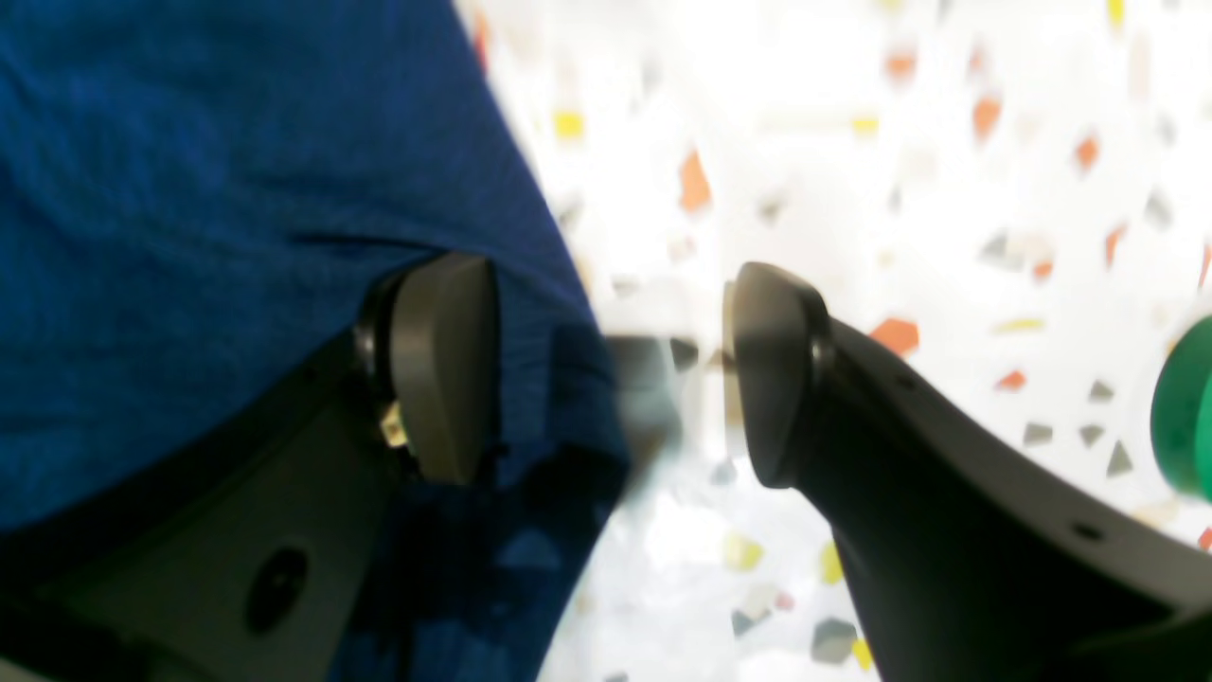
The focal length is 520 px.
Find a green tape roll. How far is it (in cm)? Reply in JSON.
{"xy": [1180, 418], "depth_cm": 13.1}
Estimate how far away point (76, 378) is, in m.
0.112
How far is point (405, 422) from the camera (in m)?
0.084
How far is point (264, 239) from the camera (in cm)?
11.0
